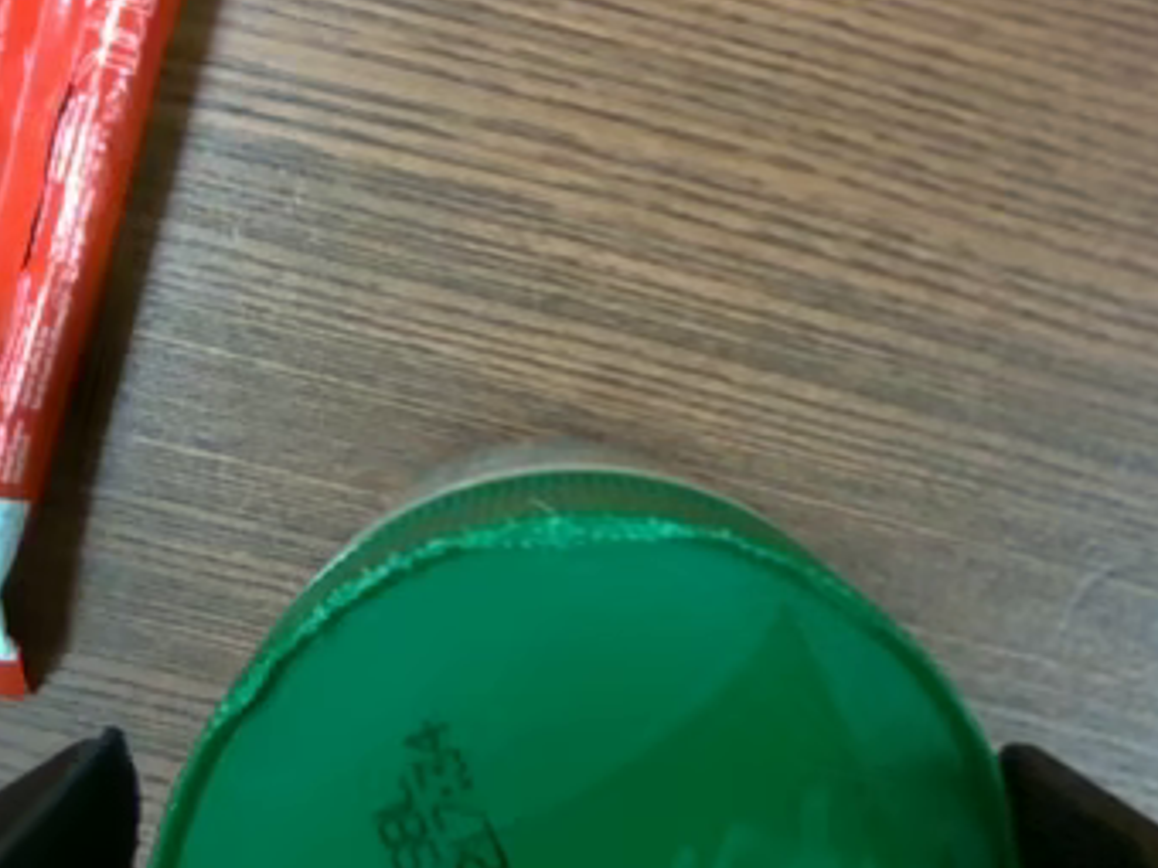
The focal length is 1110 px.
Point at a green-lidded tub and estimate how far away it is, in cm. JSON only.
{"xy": [594, 774], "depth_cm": 7.9}
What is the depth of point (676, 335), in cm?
16.4
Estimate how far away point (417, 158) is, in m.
0.16
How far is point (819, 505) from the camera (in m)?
0.17
